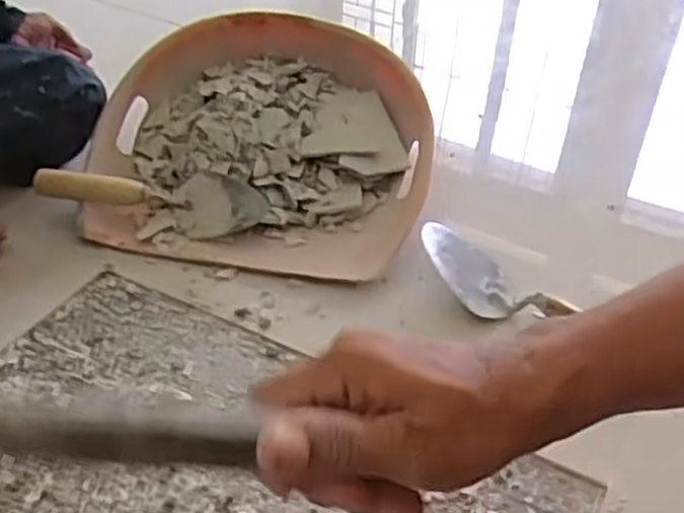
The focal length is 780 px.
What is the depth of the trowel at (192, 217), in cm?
96.8
